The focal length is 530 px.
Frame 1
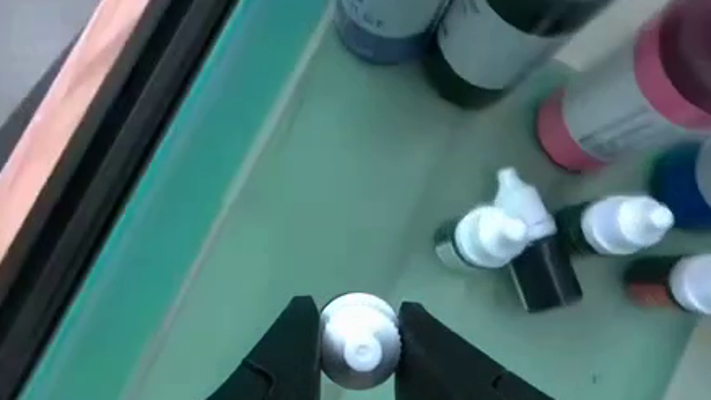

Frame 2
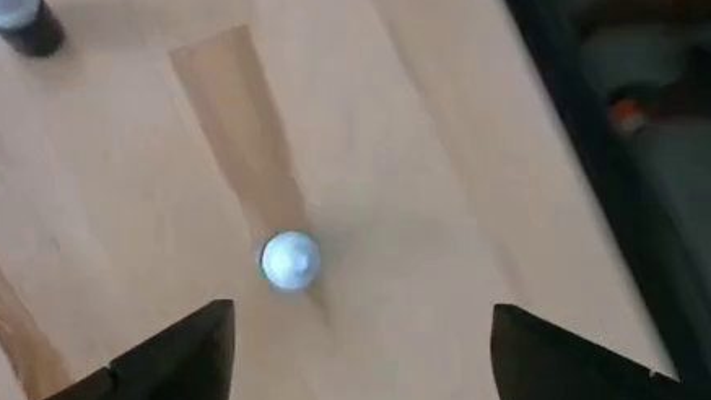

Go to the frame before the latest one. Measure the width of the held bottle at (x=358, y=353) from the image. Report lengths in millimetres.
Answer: 13 mm
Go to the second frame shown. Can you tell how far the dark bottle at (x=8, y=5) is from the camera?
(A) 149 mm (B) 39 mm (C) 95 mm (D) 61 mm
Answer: A
